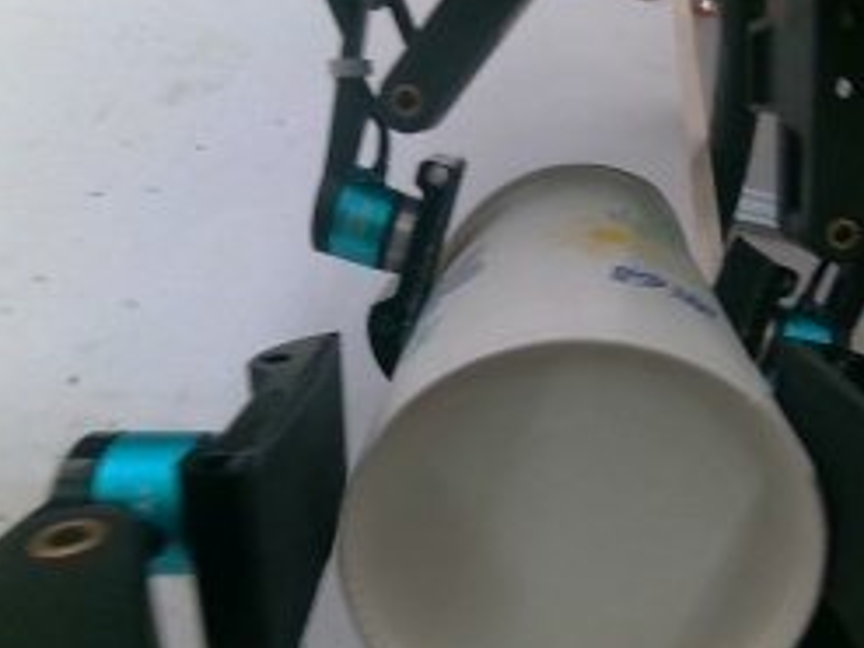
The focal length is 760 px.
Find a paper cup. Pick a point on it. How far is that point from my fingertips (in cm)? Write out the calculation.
Where the fingertips would meet: at (554, 431), depth ≈ 11.4 cm
Paper cup: at (585, 527), depth ≈ 8.0 cm
Forward = object depth - fingertip depth = 8.0 - 11.4 = -3.4 cm
Right of the fingertips ≈ 0.0 cm
Down from the fingertips ≈ 0.8 cm
Straight-line distance = sqrt(forward^2 + right^2 + down^2) = sqrt((-3.4)^2 + 0.0^2 + 0.8^2) = 3.5 cm
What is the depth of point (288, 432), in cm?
8.1
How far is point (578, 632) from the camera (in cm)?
8.3
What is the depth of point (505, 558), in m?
0.081
